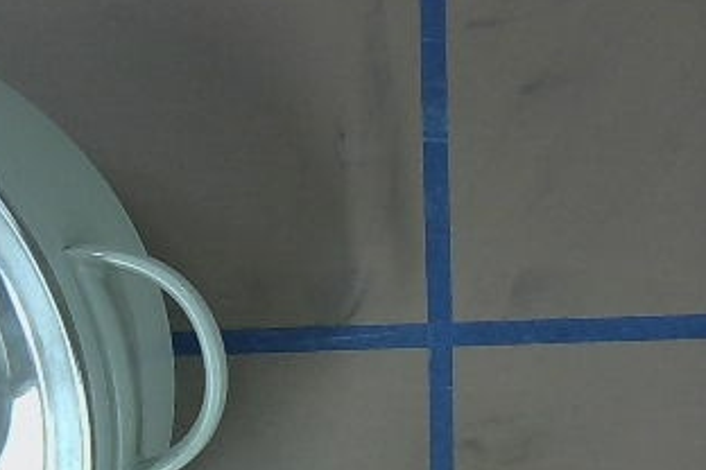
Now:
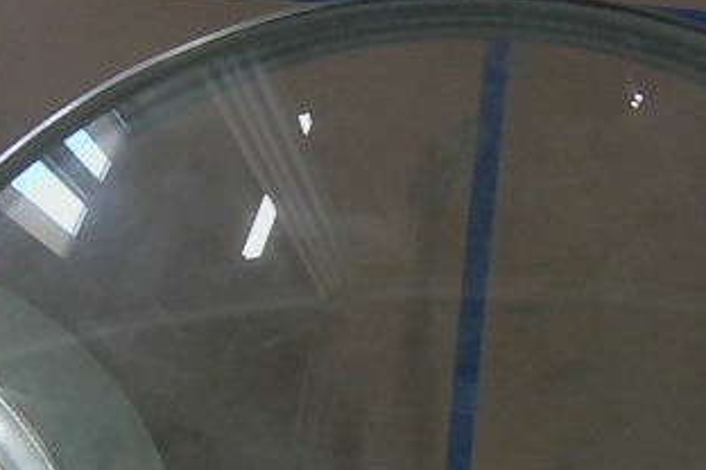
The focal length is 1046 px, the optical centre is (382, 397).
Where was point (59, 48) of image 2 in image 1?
out of view
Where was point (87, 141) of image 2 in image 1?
out of view
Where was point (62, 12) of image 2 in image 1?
out of view
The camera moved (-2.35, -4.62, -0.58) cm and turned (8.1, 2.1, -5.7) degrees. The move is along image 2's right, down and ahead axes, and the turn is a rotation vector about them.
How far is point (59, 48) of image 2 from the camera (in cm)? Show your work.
In image 1: out of view, so can't triangulate
Depth by eye ≈ 40.8 cm
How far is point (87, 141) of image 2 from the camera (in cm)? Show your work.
In image 1: out of view, so can't triangulate
Depth by eye ≈ 20.6 cm
